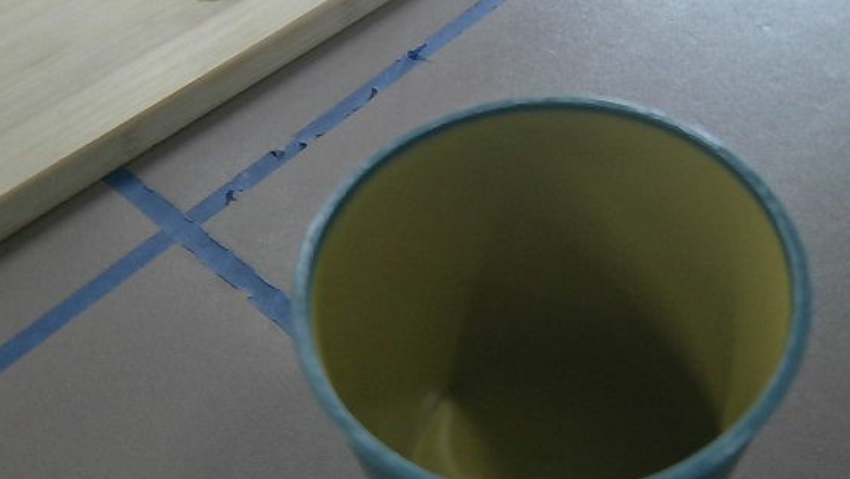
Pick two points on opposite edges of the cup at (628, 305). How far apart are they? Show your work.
Actual size ≈ 8.1 cm
Edge pixels: (363, 467), (782, 212)
Apparent size = √((782 - 363)² + (467 - 212)²) = 490 px
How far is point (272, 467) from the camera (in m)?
0.201
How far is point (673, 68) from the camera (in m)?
0.295
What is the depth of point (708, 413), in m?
0.171
